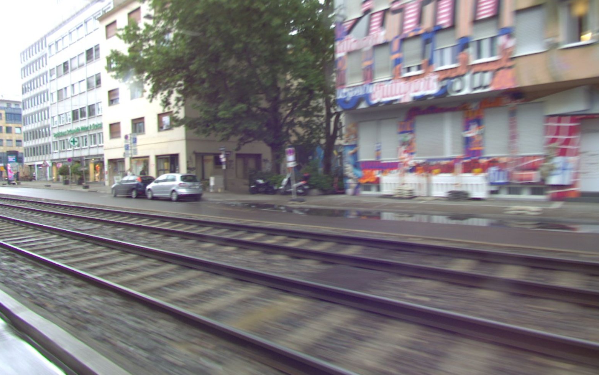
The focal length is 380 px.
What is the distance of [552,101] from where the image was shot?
15204mm

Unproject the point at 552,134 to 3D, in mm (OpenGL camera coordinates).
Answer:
(9650, 1977, -15296)

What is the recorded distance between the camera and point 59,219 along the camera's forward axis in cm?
1330

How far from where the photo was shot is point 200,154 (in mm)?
30585

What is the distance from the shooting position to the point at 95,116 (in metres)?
41.8

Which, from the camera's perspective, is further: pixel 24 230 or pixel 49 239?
pixel 24 230

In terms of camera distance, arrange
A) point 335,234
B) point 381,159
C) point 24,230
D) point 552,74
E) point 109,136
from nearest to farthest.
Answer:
point 335,234
point 24,230
point 552,74
point 381,159
point 109,136

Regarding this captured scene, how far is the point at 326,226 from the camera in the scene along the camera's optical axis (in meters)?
11.3

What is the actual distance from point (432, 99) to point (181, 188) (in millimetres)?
13289

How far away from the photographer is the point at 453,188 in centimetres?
1694

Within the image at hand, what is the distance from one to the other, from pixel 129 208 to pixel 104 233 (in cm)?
914

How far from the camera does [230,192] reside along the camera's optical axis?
25.7m

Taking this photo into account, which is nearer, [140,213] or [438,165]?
[140,213]

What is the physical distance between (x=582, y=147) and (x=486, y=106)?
3.66 metres

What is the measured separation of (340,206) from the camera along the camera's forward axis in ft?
56.3

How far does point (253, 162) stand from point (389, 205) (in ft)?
69.7

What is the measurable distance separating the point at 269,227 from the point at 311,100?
1468 cm

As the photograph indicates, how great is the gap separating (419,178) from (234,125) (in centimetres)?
1018

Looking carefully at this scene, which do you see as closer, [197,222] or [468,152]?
[197,222]

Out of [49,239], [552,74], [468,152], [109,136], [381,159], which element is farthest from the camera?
[109,136]

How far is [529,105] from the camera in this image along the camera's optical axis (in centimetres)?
1584

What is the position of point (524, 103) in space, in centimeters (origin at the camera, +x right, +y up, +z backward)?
(892, 327, -1578)

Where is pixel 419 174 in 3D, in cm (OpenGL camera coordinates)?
(530, 57, -1733)
